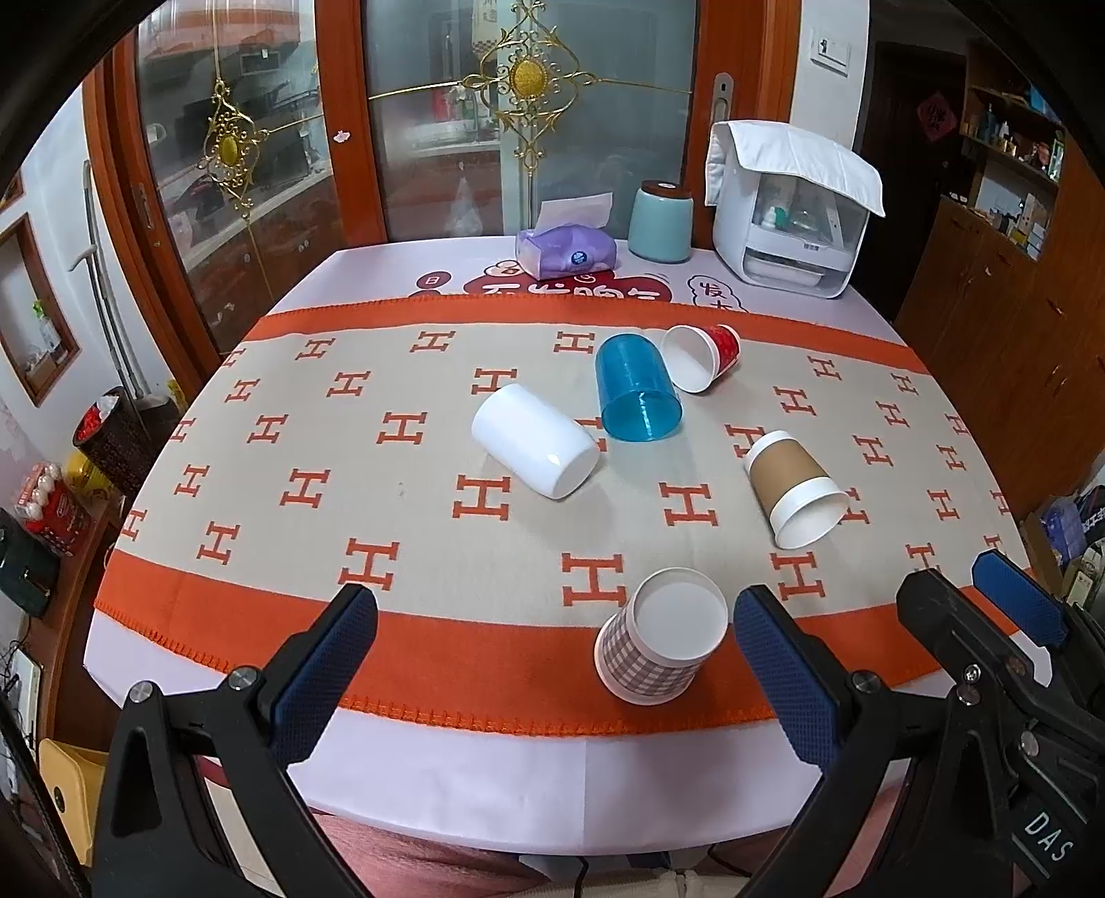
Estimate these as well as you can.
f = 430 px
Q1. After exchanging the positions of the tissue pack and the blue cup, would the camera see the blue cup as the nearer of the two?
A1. no

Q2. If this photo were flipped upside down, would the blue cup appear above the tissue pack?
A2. yes

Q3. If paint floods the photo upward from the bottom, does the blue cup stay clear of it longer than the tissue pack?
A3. no

